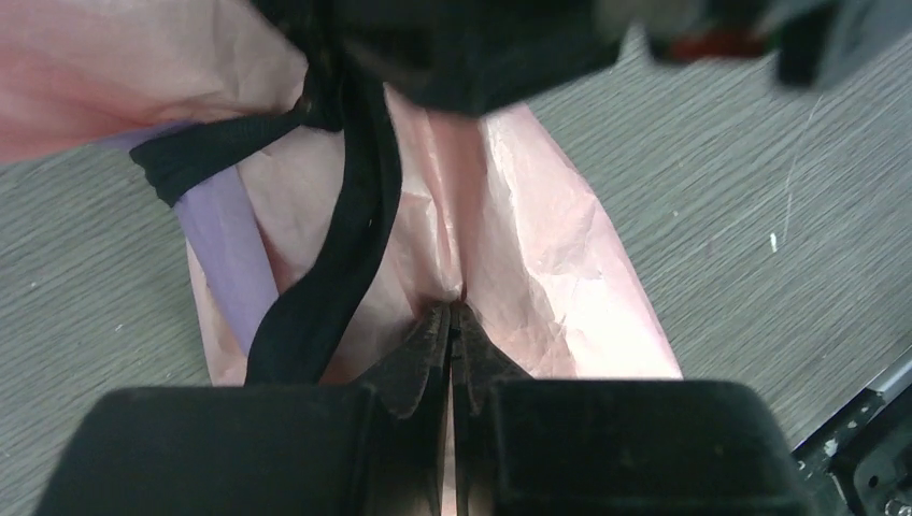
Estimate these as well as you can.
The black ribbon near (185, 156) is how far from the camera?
13.0 cm

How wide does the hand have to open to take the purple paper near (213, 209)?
1.8 cm

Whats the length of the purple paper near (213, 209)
4.2 cm

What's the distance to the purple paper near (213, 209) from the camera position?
13.2 cm

